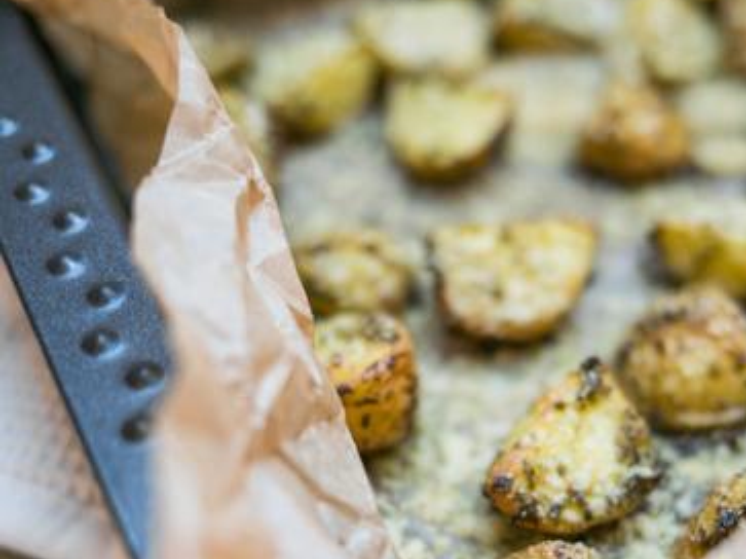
From the image, the width of the roasted potato at pixel (574,457) is estimated at 3 cm.
The z-distance from the camera to the roasted potato at pixel (574,457) is 56 cm.
